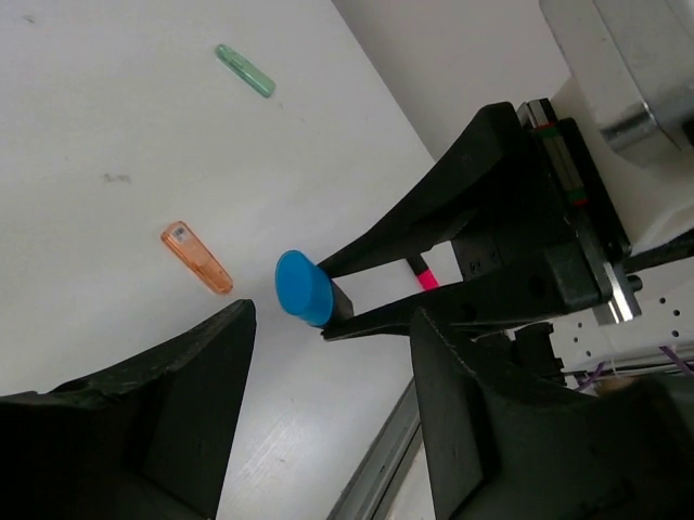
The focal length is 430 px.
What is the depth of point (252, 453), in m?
0.392
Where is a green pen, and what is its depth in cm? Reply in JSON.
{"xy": [244, 69], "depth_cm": 54.5}
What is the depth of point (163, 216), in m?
0.414
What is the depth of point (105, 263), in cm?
36.3
